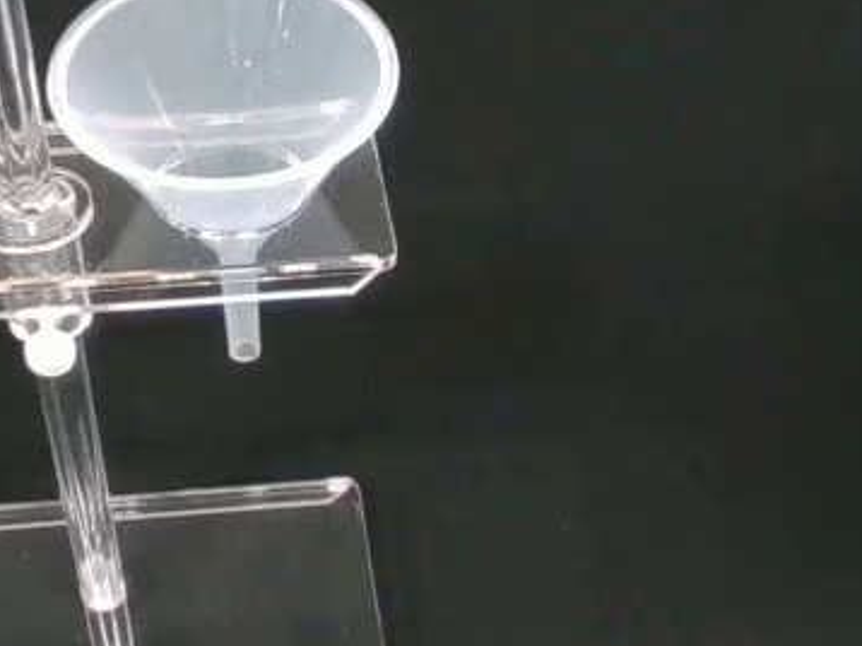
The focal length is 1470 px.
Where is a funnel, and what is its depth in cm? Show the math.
Location: (225, 97)
Edge pixels: (147, 202), (381, 25)
Size in the image = √((381 − 147)² + (202 − 25)²) = 293 px
Real size ≈ 7.7 cm
Distance from the camera = focal length × real size / size in the image = 1470 × 7.7 / 293 = 38.6 cm
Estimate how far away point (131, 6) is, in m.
0.395
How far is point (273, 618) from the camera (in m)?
0.534
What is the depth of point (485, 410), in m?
0.605
